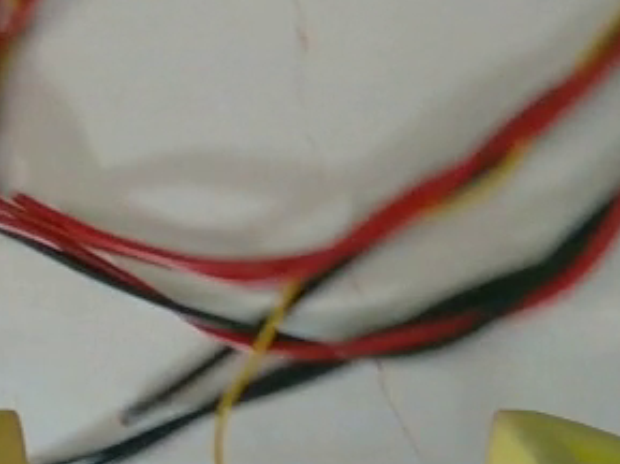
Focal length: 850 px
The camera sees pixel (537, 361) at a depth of 19.1 cm.
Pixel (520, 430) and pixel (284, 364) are 12.5 cm apart.
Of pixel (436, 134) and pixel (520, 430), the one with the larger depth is pixel (436, 134).
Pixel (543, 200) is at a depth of 17.8 cm.
